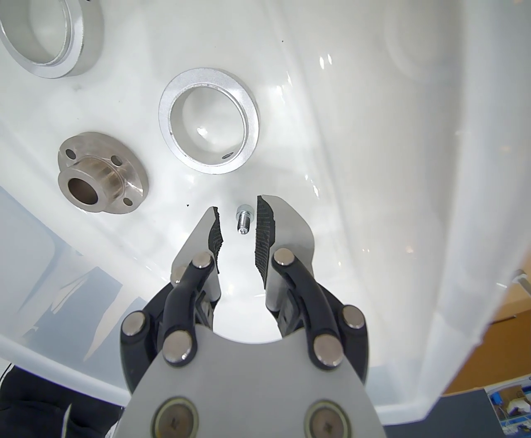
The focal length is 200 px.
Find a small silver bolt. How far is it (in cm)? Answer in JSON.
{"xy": [242, 220], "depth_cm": 13.8}
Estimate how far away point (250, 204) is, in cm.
14.0
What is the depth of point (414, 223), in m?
0.14
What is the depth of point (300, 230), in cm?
10.0
